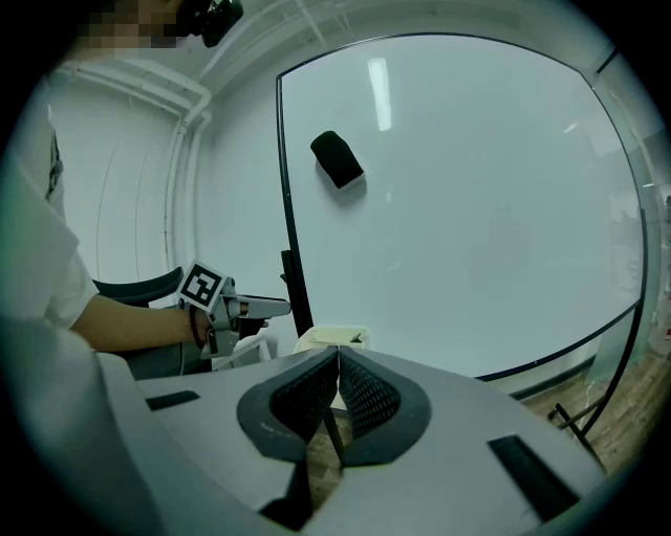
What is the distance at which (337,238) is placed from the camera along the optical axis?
0.296m

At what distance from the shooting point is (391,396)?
54 mm

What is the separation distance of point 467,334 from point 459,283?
94mm

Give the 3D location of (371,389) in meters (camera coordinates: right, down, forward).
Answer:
(0.018, 0.063, 0.067)

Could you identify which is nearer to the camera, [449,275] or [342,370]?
[342,370]

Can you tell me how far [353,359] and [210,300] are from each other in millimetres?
234

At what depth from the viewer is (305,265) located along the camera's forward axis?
0.324 m

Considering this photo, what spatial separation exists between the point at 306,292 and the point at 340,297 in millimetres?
74

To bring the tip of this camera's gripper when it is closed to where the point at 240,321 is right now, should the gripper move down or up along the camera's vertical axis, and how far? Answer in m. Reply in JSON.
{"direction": "down", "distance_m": 0.048}

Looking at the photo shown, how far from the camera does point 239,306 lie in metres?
0.244

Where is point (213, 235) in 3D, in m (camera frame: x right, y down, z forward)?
(-1.025, -0.262, 1.106)

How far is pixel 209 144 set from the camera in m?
1.094

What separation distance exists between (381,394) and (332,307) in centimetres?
25.1

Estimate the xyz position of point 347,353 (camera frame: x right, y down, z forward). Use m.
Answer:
(0.007, 0.056, 0.094)

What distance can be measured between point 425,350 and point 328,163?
377 mm

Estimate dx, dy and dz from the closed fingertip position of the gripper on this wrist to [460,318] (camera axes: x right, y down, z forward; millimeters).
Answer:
(222, 38, 120)

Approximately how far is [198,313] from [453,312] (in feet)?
1.382

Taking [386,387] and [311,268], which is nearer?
[386,387]

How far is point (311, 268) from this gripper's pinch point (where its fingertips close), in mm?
223

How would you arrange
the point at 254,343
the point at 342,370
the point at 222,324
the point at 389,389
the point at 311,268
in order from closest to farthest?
the point at 389,389
the point at 342,370
the point at 222,324
the point at 311,268
the point at 254,343

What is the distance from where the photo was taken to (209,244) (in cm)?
113.4

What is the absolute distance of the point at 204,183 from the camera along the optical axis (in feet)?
3.762

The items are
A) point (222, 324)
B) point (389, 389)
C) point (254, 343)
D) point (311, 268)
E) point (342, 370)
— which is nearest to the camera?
point (389, 389)

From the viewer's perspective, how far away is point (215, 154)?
109.9 centimetres

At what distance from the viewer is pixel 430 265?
24.4 centimetres

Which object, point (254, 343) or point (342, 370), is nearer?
point (342, 370)

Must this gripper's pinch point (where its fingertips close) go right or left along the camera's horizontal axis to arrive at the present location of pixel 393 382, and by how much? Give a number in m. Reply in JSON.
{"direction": "right", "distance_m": 0.032}
